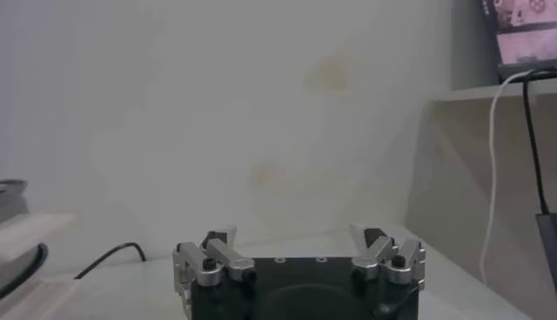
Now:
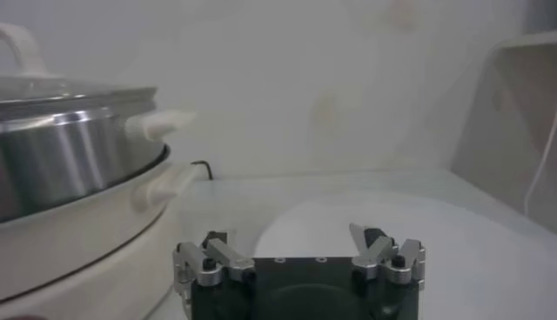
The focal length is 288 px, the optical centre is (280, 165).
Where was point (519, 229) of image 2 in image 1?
[480, 306]
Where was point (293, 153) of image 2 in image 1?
[236, 223]
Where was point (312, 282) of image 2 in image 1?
on the gripper
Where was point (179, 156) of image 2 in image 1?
[104, 236]
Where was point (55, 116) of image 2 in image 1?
out of view
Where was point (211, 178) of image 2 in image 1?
[143, 260]
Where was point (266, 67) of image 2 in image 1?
[198, 133]
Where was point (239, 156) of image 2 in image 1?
[175, 232]
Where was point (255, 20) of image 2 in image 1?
[182, 86]
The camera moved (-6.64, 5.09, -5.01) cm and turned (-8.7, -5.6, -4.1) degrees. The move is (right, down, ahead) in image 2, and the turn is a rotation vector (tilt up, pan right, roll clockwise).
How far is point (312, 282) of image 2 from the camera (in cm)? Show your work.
Match in image 1: it moves with the camera, so can't triangulate
Depth: about 14.7 cm
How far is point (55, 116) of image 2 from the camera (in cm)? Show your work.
Match in image 1: out of view, so can't triangulate
Depth: about 19.6 cm
